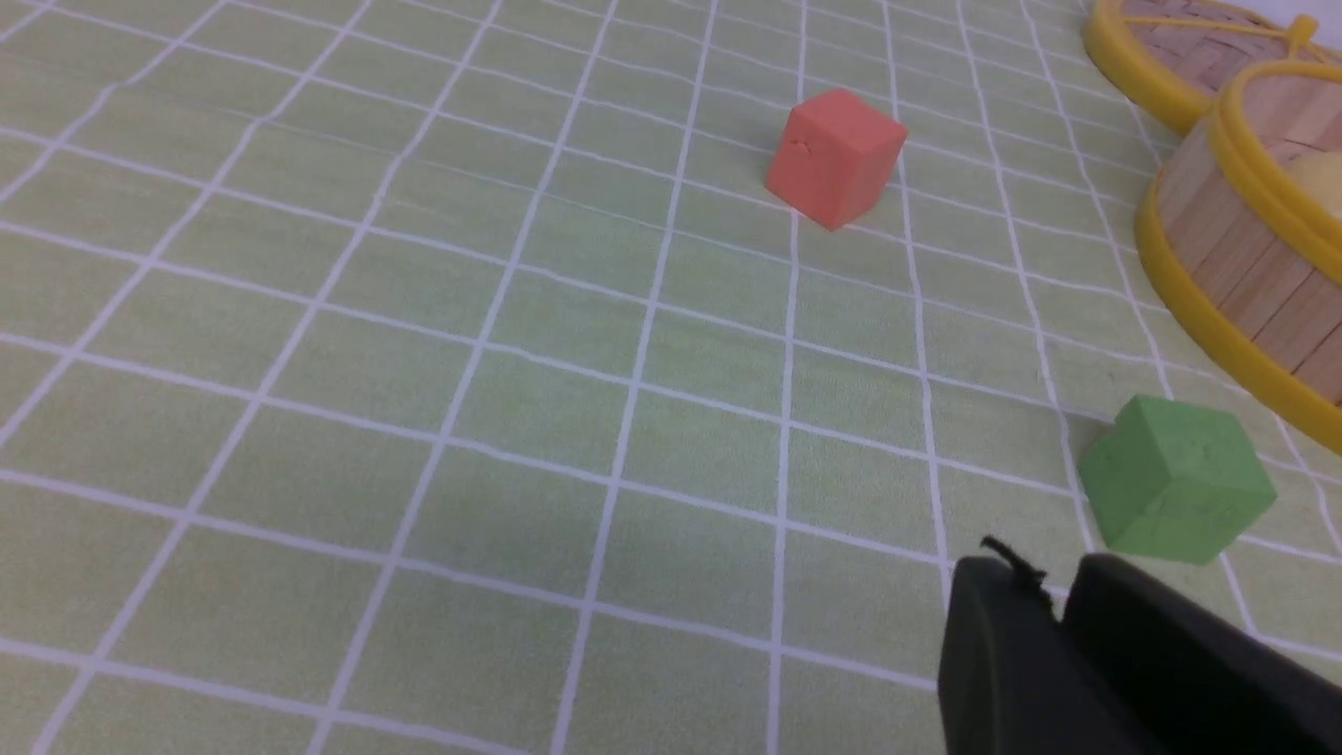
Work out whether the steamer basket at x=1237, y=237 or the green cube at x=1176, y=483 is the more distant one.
The steamer basket.
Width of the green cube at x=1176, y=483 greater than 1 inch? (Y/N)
Y.
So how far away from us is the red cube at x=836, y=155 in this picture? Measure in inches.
Roughly 14.0 inches.
